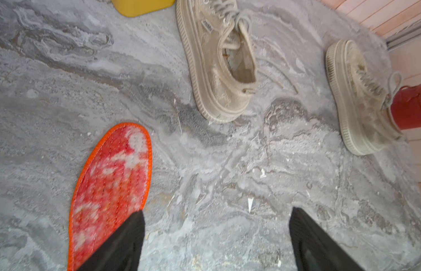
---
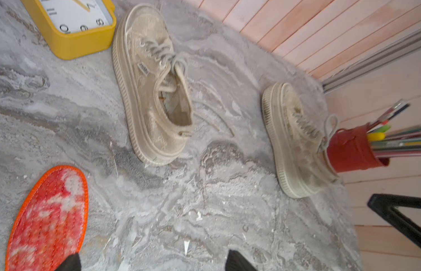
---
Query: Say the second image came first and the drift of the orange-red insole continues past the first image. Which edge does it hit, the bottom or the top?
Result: the top
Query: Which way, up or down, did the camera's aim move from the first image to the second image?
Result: up
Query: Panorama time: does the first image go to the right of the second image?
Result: no
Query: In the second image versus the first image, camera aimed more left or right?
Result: right
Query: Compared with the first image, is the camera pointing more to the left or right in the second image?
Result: right
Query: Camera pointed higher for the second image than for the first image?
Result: yes
